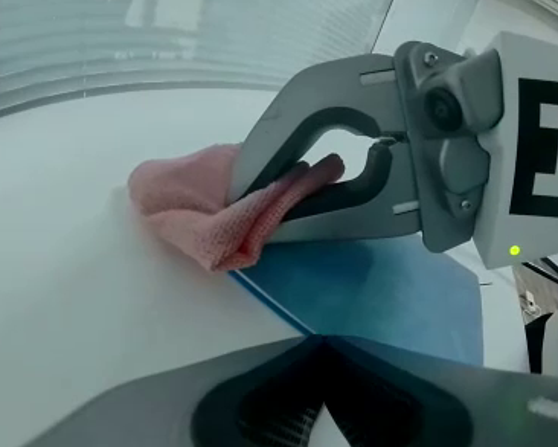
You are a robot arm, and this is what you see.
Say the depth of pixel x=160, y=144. Around 8.9 inches.
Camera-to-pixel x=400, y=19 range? Around 28.9 inches.
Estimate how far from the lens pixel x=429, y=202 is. Around 4.4 inches.
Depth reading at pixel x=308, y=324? Around 4.5 inches.
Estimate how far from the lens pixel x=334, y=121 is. Around 4.8 inches.
